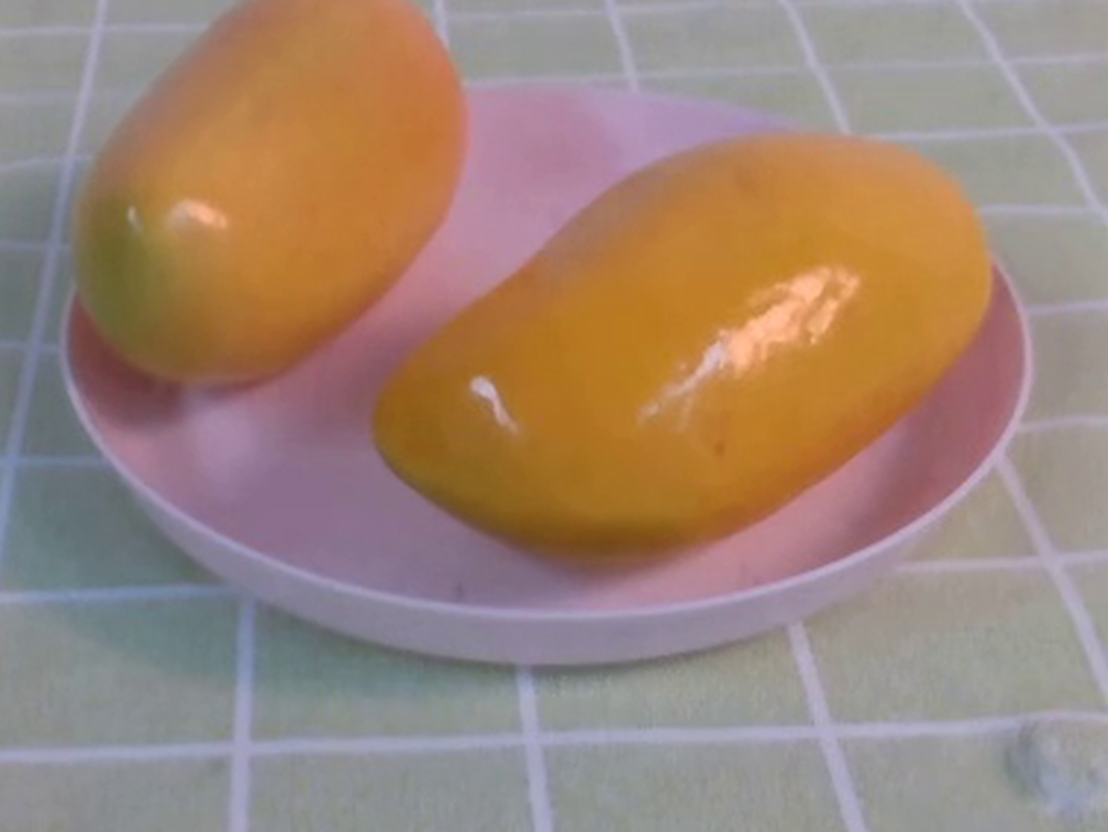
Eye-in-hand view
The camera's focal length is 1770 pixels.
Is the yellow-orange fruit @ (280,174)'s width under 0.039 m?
no
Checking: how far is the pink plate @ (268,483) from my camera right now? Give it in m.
about 0.341 m
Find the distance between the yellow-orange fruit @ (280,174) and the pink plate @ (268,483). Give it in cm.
about 5.9 cm
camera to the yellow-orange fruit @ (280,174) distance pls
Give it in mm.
about 313 mm
